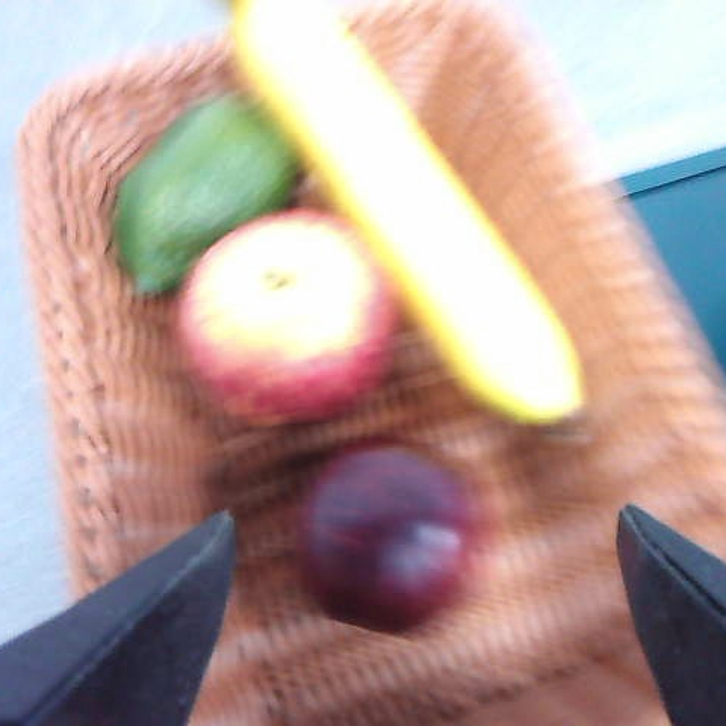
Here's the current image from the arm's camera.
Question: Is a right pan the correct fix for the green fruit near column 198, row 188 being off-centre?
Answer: no

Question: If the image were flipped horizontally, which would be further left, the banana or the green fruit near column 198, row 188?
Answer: the banana

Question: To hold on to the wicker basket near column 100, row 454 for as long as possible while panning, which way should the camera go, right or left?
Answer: left

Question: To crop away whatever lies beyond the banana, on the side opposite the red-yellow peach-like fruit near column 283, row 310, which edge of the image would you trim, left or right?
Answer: right

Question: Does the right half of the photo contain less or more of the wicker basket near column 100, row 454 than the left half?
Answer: less

